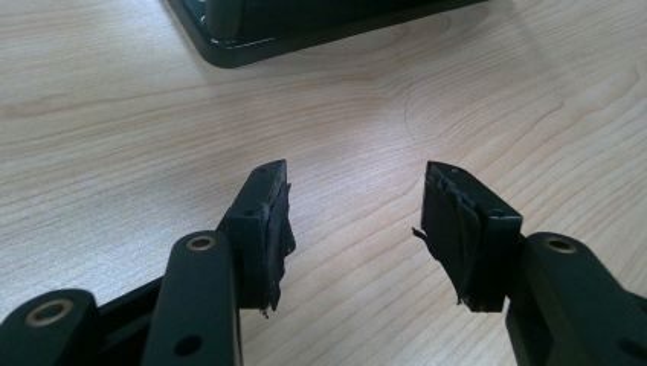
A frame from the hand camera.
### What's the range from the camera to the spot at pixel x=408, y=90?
approximately 7.7 in

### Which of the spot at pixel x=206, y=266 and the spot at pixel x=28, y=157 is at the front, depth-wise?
the spot at pixel x=206, y=266

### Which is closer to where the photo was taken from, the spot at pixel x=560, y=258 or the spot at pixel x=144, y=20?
the spot at pixel x=560, y=258

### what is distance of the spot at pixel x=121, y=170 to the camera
approximately 5.0 in

